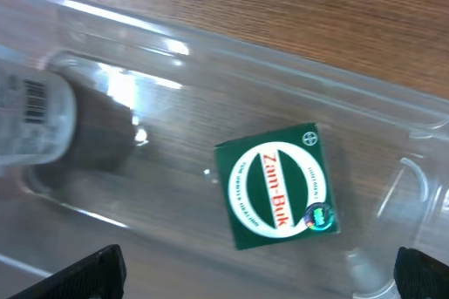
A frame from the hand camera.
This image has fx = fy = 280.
Operator: Mirror this picture across its horizontal midline: is the container at (438, 169) now left or right of centre?
Robot: right
Operator: Should a rope on the white bottle at (31, 94) be pulled leftwards to centre it in the frame?
Robot: no
